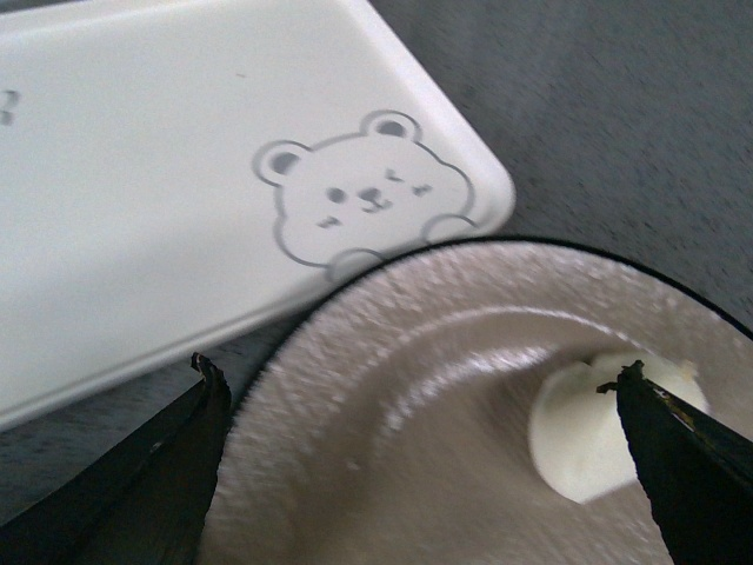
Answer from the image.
* **axial distance tip to the plate seen at (378, 447):** 0.04 meters
* **tool-frame up/down offset to the plate seen at (378, 447):** 0.06 meters down
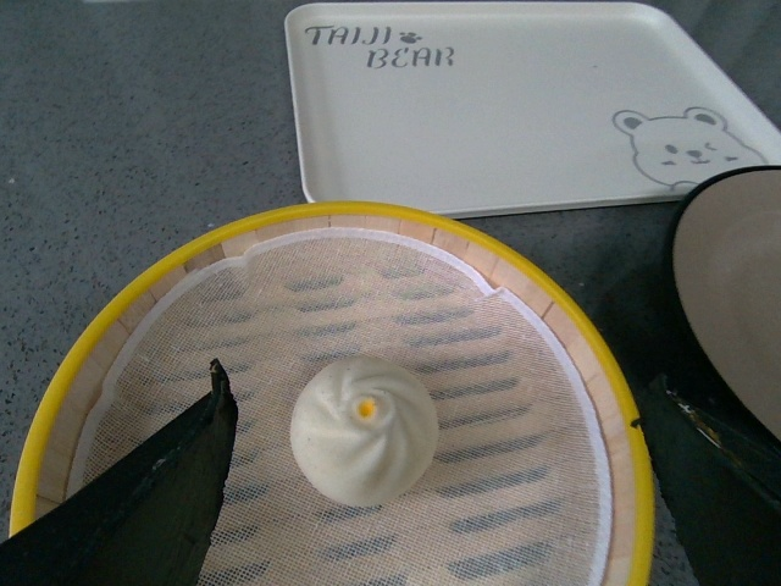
* **axial distance tip to the tray seen at (452, 109):** 0.34 meters
* **tool-frame up/down offset to the yellow-rimmed steamer basket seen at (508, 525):** 0.10 meters down
